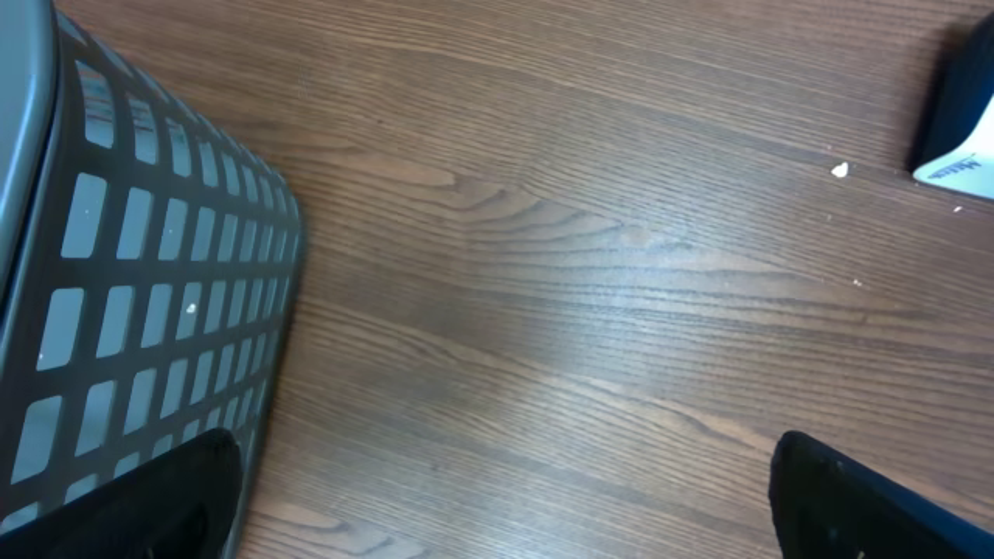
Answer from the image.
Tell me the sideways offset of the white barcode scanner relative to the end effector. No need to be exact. right: 30 cm
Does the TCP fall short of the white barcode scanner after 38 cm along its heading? nope
